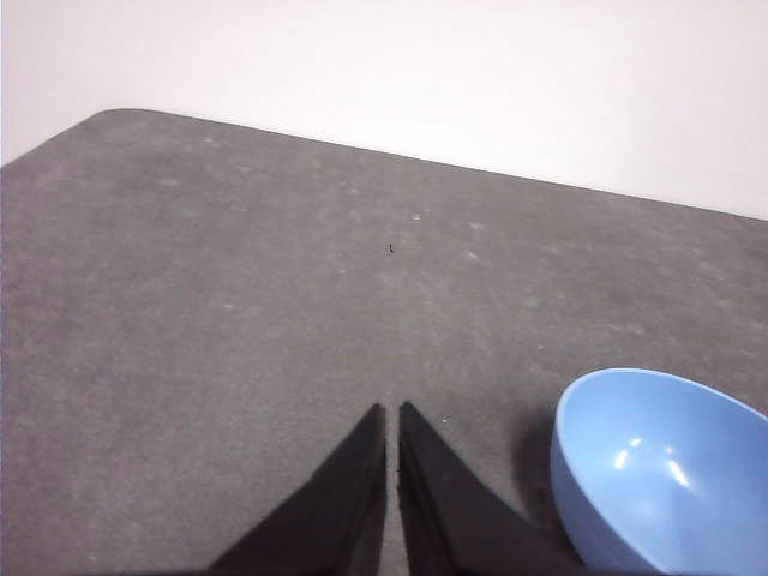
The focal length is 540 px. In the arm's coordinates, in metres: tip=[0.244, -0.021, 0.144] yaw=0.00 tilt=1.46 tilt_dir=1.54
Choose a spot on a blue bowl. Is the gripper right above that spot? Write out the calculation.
Blue bowl: pixel (660, 456)
Where the gripper would land: below the picture
Gap right in the picture ≈ 0.165 m
Gap up in the picture ≈ 0.124 m
Picture right, in the arm's axes = (cos(yaw), sin(yaw)) = (cos(0.00), sin(0.00)) = (1.000, 0.000)
Picture up, in the arm's axes = (-sin(yaw), cos(yaw)) = (0.000, 1.000)
Move = gap right × picture right + gap up × picture up = 0.165 × (1.000, 0.000) + 0.124 × (0.000, 1.000) = (0.165, 0.124) m
Goal = tip + move = (0.244, -0.021) + (0.165, 0.124) = (0.409, 0.103) m
Distance to move = √(0.165² + 0.124²) = 0.206 m
Lined up (within 0.02 m)? 0.206 ≥ 0.02, so no
